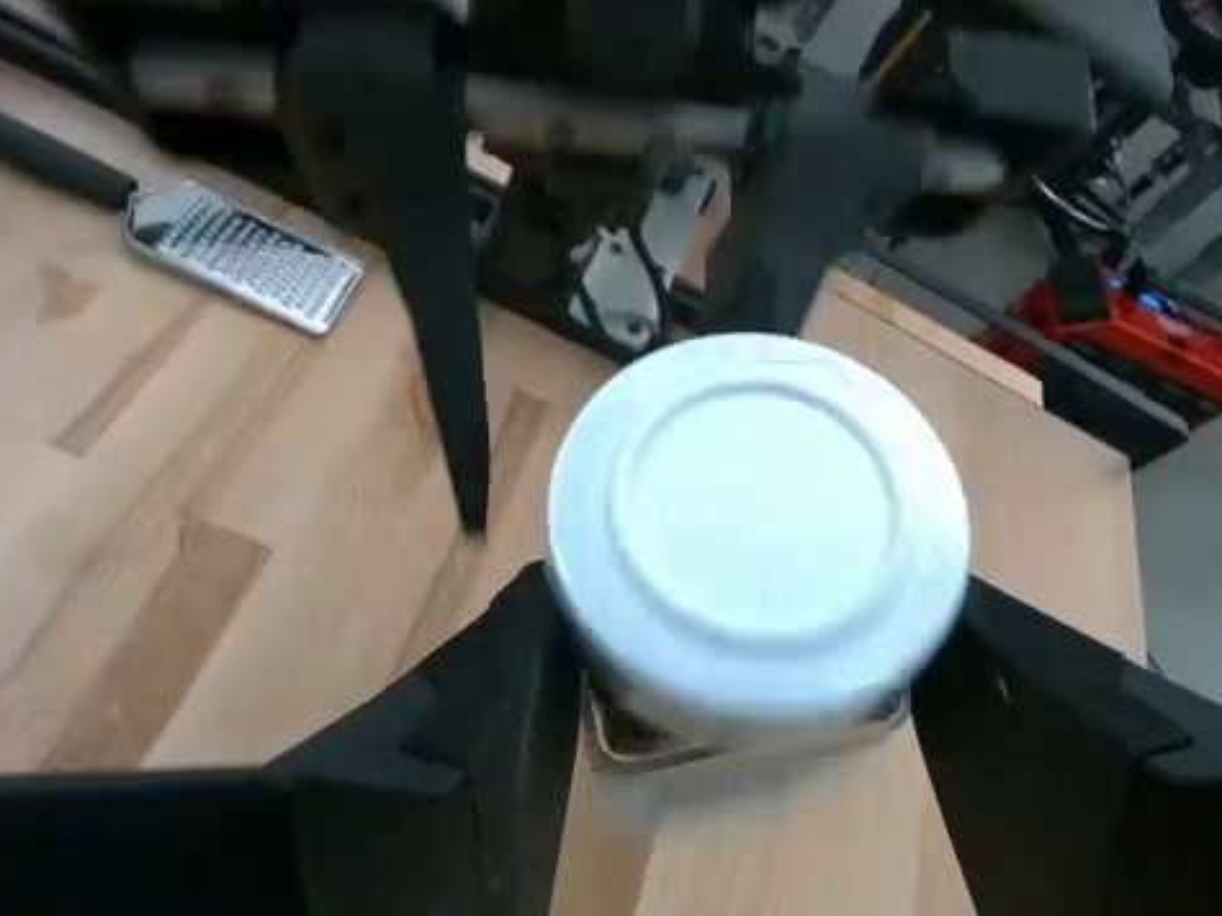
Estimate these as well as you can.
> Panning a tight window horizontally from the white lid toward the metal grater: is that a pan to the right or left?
left
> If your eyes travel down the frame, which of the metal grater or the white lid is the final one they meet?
the white lid
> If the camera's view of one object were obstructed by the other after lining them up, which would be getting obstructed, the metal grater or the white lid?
the metal grater
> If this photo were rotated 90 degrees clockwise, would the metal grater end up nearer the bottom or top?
top
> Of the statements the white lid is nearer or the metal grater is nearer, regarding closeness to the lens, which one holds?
the white lid is nearer
